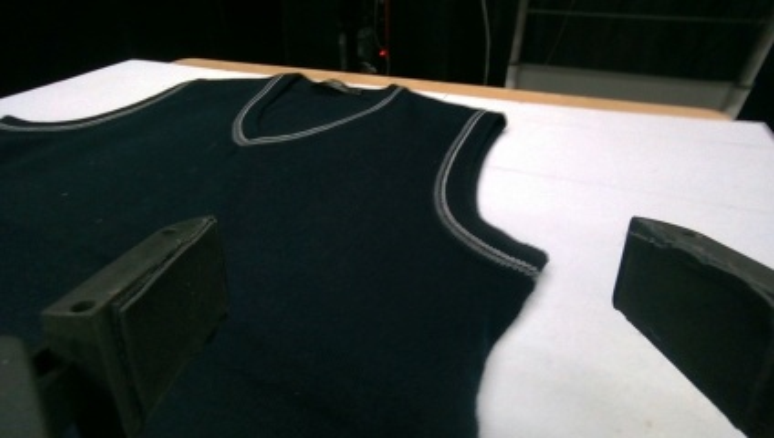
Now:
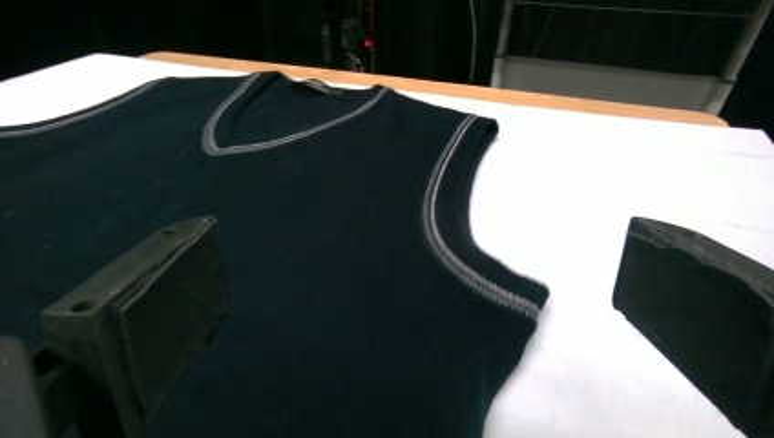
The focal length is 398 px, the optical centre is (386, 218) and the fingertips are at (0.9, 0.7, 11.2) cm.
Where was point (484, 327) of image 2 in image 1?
[487, 284]
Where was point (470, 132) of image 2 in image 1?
[479, 125]
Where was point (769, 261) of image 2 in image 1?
[764, 248]
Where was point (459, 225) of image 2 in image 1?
[467, 203]
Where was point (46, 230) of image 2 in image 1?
[98, 207]
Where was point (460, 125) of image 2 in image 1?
[470, 119]
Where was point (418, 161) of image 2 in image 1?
[431, 150]
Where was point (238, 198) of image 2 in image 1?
[265, 180]
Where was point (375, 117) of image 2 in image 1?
[390, 113]
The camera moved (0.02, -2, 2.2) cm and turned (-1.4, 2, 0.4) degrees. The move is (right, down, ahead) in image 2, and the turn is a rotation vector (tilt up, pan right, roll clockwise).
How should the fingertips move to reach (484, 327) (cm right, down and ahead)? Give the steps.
Match in image 1: (487, 284)
Lens distortion: small
Without the rotation = (487, 284) rotated by (1.4, -2, -0.4) degrees = (472, 273)
Parallax in y = 273 − 327 = -54 px
Pixels from centre = 273 − 218 = 55 px
Depth = (focal length × move down − pixels from centre × move ahead) ÷ parallax = (398 × (-2) − 55 × 2.2) ÷ (-54) = (-796 − 121) ÷ (-54) = -917 ÷ (-54) = 17.0 cm
Right of the camera = (x − centre x) × depth ÷ focal length = (484 − 386) × 17.0 ÷ 398 = 4.2 cm
Down from the camera = (y − centre y) × depth ÷ focal length = (327 − 218) × 17.0 ÷ 398 = 4.7 cm
Offset = (right, down, depth) − fingertips = (4.2, 4.7, 17.0) − (0.9, 0.7, 11.2) = (3.3, 4.0, 5.8) cm
Between the fingers? no
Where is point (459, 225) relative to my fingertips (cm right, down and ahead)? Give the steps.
Match in image 1: (467, 203)
Lens distortion: small
Without the rotation = (467, 203) rotated by (1.4, -2, -0.4) degrees = (453, 193)
Parallax in y = 193 − 225 = -32 px
Pixels from centre = 193 − 218 = -25 px
Depth = (focal length × move down − pixels from centre × move ahead) ÷ parallax = (398 × (-2) − (-25) × 2.2) ÷ (-32) = (-796 − (-55)) ÷ (-32) = -741 ÷ (-32) = 23.2 cm
Right of the camera = (x − centre x) × depth ÷ focal length = (459 − 386) × 23.2 ÷ 398 = 4.3 cm
Down from the camera = (y − centre y) × depth ÷ focal length = (225 − 218) × 23.2 ÷ 398 = 0.4 cm
Offset = (right, down, depth) − fingertips = (4.3, 0.4, 23.2) − (0.9, 0.7, 11.2) = (3.4, -0.3, 12.0) cm
Between the fingers? no
